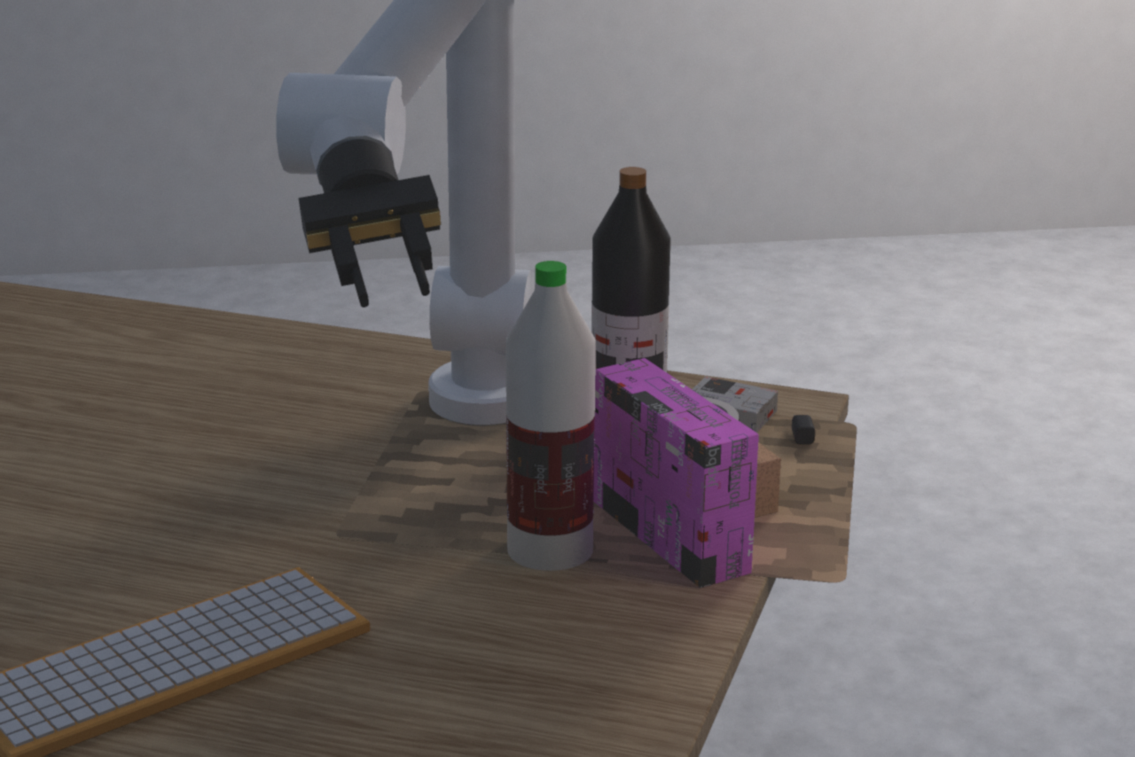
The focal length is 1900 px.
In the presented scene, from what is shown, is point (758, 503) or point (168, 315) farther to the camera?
point (168, 315)

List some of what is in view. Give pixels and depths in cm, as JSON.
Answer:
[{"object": "charger", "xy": [803, 429], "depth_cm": 217.1}, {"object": "bottle", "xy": [630, 277], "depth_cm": 210.3}]

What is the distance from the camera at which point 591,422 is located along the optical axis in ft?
6.165

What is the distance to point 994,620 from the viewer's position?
3.134 meters

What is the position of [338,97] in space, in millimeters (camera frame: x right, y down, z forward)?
(-224, -275, 1855)

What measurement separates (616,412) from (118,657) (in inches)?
22.00

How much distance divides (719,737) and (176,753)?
1340 millimetres

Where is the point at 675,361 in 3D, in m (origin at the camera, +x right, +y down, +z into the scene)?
(0.232, -0.037, 4.096)

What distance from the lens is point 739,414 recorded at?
86.77 inches

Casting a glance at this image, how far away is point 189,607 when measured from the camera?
1.815 metres

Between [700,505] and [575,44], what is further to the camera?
[575,44]

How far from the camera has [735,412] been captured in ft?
7.040

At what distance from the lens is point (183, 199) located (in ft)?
14.836

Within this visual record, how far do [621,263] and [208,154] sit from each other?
258.5 centimetres

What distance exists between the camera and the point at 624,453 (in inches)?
77.40

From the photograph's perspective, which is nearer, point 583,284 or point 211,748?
point 211,748

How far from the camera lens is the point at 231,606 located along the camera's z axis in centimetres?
181.7

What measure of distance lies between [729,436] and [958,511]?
173.9 centimetres
